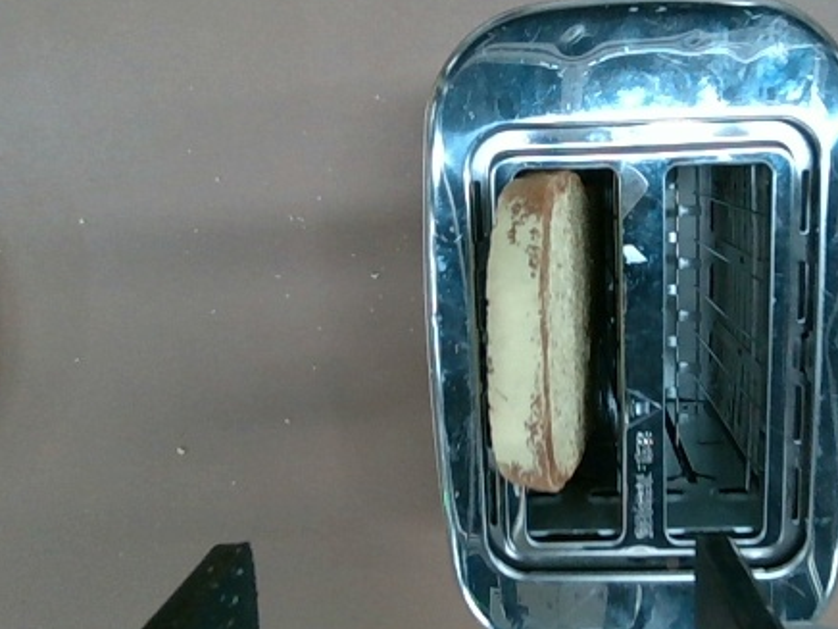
Should the end effector go left or right so it's aligned with the speckled brown toast slice at (539,327)?
Options: right | left
right

fingertips to the speckled brown toast slice at (539,327), forward component along the tool axis only?
Options: 9.6 cm | 6.1 cm | 3.9 cm
6.1 cm

What's the gripper-frame vertical offset between the gripper's line and the speckled brown toast slice at (539,327)?
Options: down 3.9 cm | up 3.9 cm
up 3.9 cm

